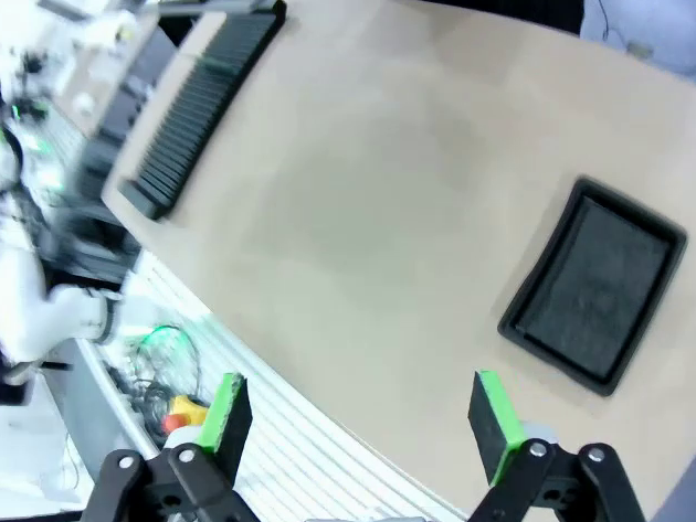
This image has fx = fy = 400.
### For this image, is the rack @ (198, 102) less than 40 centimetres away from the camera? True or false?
False.

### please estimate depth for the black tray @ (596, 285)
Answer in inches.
~13.6 inches.

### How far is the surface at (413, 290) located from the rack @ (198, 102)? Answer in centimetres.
~56.3 centimetres.

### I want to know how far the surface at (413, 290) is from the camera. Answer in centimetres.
~45.2 centimetres.

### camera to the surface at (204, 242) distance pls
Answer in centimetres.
~63.7 centimetres.

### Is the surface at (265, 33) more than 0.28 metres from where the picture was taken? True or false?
True.

